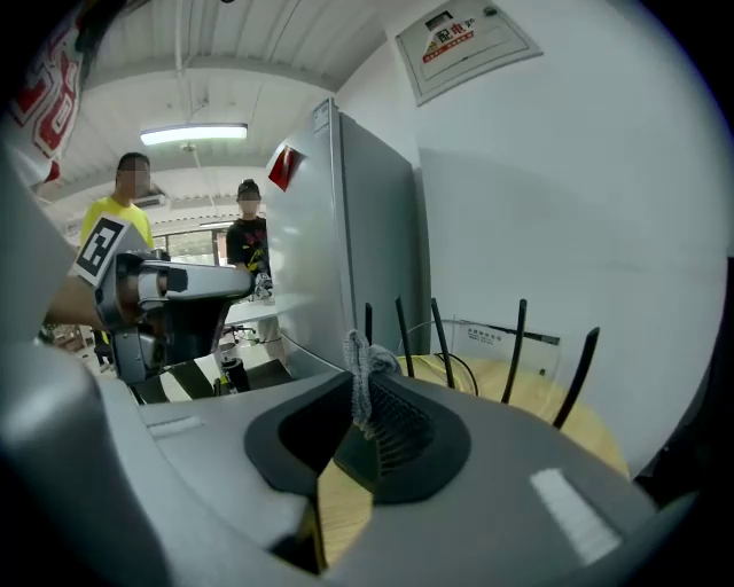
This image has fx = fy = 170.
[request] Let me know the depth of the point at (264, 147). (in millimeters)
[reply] 1908 millimeters
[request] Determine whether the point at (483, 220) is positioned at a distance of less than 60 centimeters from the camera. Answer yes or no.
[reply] yes
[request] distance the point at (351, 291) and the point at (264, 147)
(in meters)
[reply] 2.929 meters
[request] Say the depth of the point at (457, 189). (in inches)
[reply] 16.5 inches
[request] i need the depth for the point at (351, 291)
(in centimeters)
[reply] 46.3 centimeters
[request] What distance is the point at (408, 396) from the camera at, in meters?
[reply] 0.071 meters
